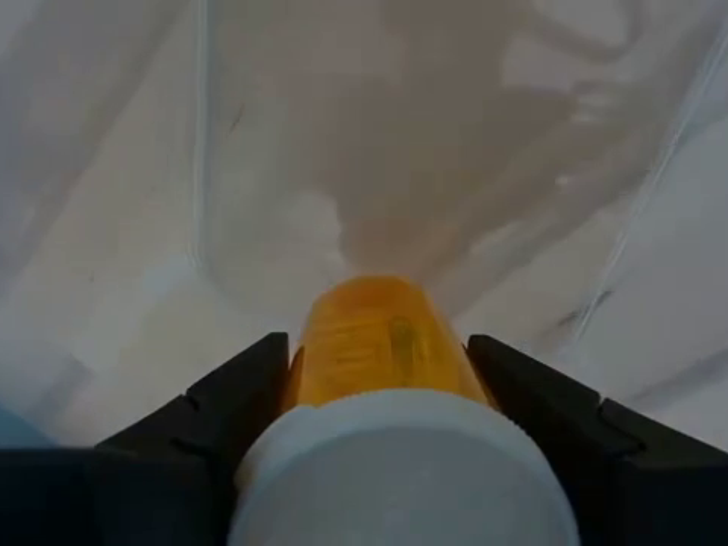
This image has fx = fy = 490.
- Quick one: depth of point 56,53?
Options: 530 millimeters | 205 millimeters | 128 millimeters | 330 millimeters
- 128 millimeters
- Is point 522,261 more distant from the camera than 80 millimeters?
Options: No | Yes
- Yes
- Tell me the distance between point 381,65 and point 120,348.
Options: 416 millimeters | 234 millimeters | 132 millimeters
- 132 millimeters
- How far away from the viewer does point 264,281 sit?
Options: 50 millimeters | 105 millimeters | 73 millimeters | 153 millimeters
- 153 millimeters
